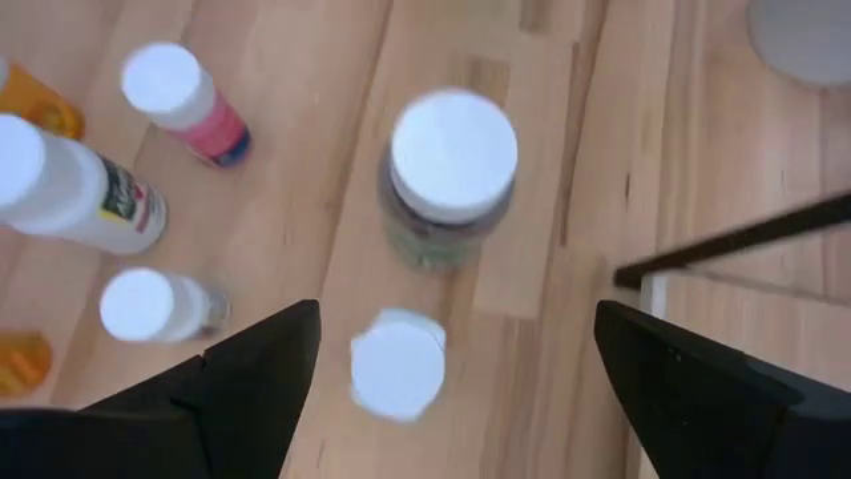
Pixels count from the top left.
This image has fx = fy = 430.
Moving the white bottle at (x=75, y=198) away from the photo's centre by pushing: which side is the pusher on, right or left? Right
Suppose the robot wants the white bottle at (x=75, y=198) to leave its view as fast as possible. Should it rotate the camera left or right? Right
